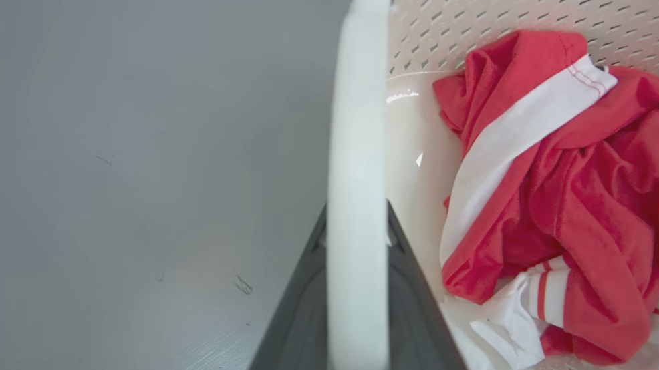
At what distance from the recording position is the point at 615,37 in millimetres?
161

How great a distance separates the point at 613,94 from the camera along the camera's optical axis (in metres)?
0.15

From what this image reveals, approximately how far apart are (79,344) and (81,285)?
3.8cm

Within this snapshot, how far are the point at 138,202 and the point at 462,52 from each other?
207 mm

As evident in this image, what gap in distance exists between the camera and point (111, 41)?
19.5cm

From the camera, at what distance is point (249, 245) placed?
8.43 inches

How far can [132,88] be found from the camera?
19.8cm

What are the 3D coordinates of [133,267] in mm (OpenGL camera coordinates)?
(-120, -51, -204)

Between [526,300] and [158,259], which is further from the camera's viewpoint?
[158,259]

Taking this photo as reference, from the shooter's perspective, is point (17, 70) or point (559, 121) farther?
point (17, 70)

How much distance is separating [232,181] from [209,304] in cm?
8.1

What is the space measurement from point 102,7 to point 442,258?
0.791 ft

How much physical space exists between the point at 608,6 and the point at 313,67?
6.33 inches

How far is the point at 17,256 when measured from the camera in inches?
7.58

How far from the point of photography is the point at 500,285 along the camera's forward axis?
6.71 inches

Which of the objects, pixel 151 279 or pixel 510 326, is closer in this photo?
pixel 510 326

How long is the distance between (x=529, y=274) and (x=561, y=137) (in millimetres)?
72

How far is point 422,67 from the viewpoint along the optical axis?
182 millimetres

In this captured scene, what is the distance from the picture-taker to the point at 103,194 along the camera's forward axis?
199 millimetres

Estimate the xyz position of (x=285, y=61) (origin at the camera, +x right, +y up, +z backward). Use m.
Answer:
(-0.028, 0.079, -0.211)

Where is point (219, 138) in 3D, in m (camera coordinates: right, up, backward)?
(-0.068, 0.029, -0.208)
